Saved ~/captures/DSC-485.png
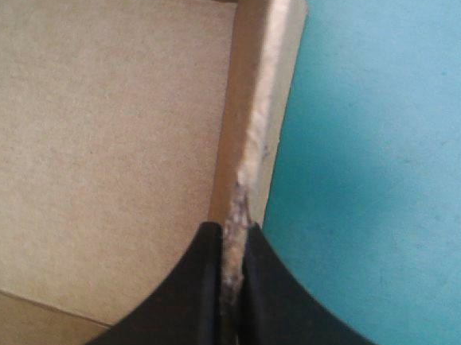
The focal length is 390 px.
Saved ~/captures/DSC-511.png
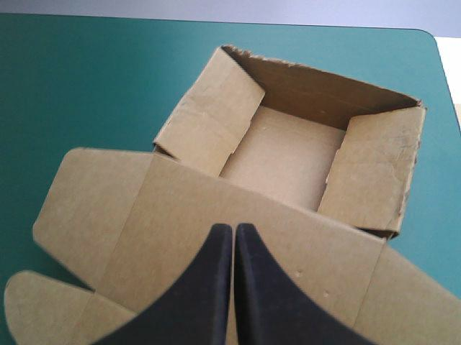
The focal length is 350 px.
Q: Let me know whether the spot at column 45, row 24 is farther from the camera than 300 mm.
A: yes
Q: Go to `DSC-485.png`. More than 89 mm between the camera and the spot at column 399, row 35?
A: yes
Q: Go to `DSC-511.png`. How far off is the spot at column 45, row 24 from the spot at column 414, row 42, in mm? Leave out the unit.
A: 668
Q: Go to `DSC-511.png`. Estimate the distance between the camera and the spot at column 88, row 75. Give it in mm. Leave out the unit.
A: 617
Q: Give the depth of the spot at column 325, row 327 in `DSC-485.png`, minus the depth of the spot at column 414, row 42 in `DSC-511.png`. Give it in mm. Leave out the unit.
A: -537
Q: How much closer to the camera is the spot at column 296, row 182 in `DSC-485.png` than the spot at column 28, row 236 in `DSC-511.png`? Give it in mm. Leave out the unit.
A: 298
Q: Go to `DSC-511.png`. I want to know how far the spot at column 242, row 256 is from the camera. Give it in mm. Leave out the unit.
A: 97
